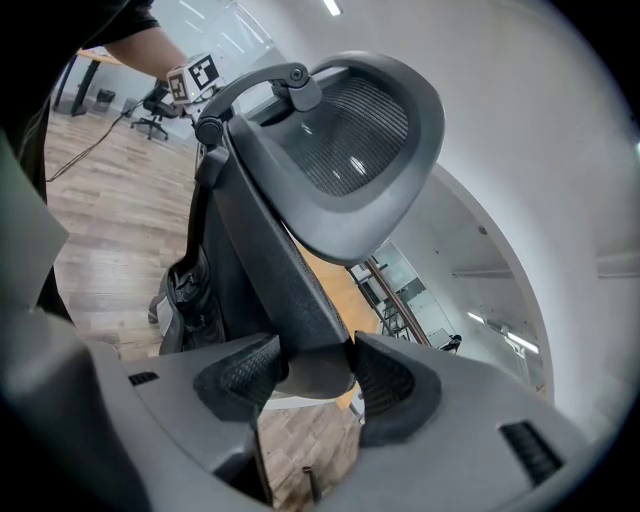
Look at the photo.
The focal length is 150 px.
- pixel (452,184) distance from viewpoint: 114 cm
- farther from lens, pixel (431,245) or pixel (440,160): pixel (431,245)
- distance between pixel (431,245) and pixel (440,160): 451 cm
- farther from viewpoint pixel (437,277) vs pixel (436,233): pixel (437,277)
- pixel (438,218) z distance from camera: 366 cm
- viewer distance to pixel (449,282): 482 cm
